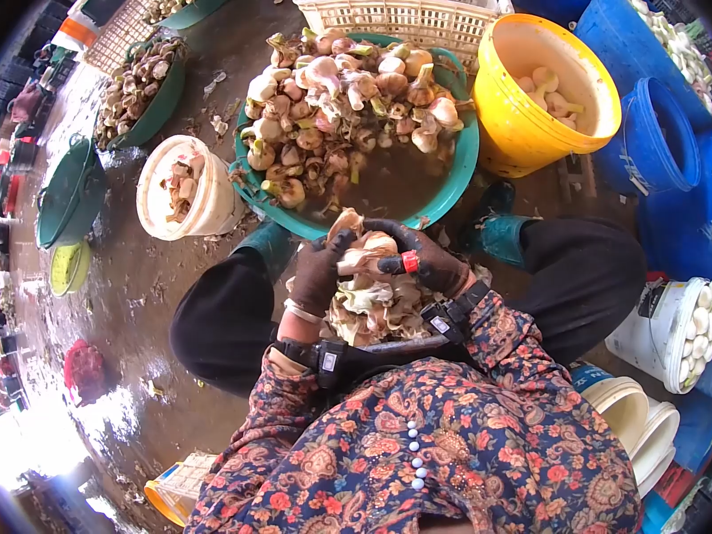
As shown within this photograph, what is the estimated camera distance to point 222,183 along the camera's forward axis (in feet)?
1.880

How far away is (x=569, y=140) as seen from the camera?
31.0 cm

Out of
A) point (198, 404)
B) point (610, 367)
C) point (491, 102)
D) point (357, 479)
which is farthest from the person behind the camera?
point (198, 404)

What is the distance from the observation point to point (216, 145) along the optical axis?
0.740 metres

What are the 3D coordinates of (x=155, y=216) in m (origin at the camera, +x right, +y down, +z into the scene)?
(-0.535, -0.135, 0.581)

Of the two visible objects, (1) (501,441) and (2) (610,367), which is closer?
(1) (501,441)

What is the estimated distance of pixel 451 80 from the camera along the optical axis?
0.482 metres

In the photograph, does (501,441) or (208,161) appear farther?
(208,161)

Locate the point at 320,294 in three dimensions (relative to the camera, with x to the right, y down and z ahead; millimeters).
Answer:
(-47, 36, 361)

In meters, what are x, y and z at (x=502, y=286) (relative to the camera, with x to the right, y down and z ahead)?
(0.383, 0.052, 0.644)

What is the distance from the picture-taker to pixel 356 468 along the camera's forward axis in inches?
7.01

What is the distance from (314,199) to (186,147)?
1.289ft

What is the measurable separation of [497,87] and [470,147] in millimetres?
171

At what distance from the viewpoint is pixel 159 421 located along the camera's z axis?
903 mm

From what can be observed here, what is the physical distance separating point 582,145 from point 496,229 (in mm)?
239

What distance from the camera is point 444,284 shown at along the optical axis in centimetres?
35.5

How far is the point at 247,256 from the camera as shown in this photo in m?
0.468

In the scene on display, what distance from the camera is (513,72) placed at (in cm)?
43.9

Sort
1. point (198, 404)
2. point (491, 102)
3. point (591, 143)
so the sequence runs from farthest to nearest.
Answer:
point (198, 404) > point (491, 102) > point (591, 143)

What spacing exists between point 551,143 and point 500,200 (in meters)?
0.236

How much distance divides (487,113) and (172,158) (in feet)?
2.538

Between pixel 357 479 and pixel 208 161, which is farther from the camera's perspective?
pixel 208 161

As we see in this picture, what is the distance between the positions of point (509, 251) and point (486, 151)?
284 mm
